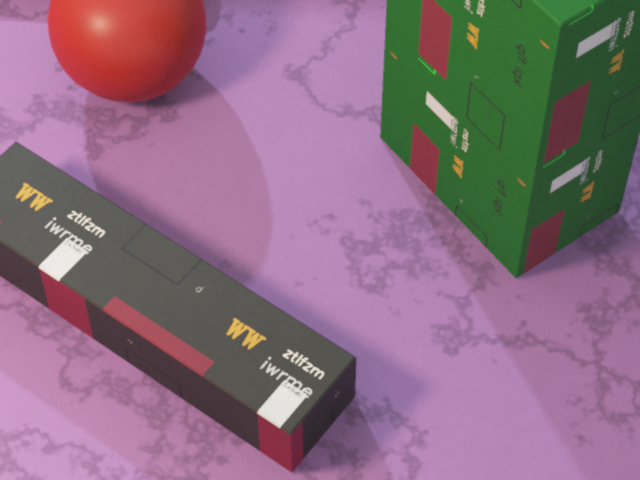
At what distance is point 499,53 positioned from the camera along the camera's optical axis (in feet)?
2.175

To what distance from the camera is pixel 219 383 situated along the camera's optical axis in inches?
26.95

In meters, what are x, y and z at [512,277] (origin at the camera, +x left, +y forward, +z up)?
(-0.088, 0.757, -0.017)

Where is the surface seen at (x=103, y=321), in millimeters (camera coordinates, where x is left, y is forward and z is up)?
(93, 715, -35)

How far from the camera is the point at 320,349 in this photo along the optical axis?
694mm

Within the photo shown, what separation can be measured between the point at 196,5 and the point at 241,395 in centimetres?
20.4

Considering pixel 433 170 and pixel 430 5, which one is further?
pixel 433 170

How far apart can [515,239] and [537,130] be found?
80mm

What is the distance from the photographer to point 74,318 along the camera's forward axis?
28.90 inches

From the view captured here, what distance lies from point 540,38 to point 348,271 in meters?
0.172

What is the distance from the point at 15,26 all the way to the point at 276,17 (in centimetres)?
13.3

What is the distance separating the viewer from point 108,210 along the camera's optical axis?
2.410ft

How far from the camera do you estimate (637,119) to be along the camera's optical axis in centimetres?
71.6

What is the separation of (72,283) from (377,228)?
0.148 meters

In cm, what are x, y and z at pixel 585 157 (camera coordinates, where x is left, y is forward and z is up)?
(-11.4, 71.0, 3.5)

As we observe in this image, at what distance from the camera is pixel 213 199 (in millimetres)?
782

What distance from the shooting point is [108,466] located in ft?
2.305

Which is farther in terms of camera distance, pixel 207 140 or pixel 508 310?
pixel 207 140

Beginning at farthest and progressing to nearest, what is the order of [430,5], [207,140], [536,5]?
1. [207,140]
2. [430,5]
3. [536,5]

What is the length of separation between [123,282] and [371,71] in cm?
18.8

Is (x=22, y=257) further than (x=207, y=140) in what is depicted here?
No

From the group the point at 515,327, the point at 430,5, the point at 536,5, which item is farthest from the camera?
the point at 515,327

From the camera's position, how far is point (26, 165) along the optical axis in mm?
749
